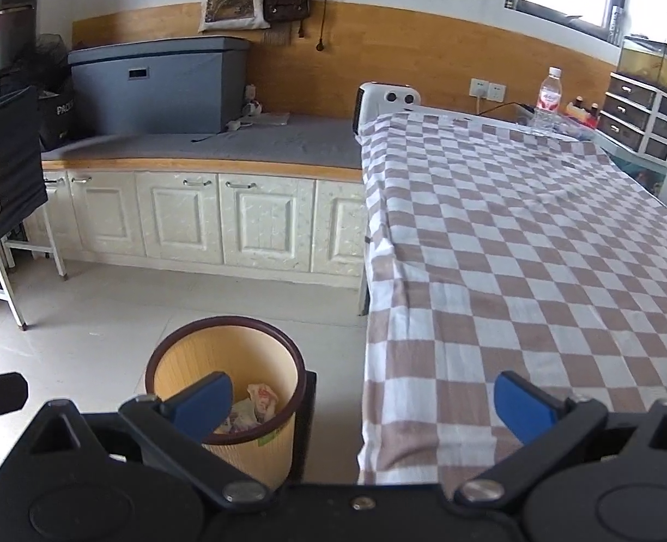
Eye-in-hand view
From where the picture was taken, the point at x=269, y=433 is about 50.6 centimetres away.
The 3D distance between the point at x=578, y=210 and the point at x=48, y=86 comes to 187.4 centimetres.
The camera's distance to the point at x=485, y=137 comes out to 89.6 centimetres.
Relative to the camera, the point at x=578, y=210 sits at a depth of 59.6 centimetres.
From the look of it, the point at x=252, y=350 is 68.7 centimetres from the camera.
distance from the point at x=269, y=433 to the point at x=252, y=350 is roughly 20.4 centimetres
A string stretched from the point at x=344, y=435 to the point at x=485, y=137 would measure 86.0 centimetres.
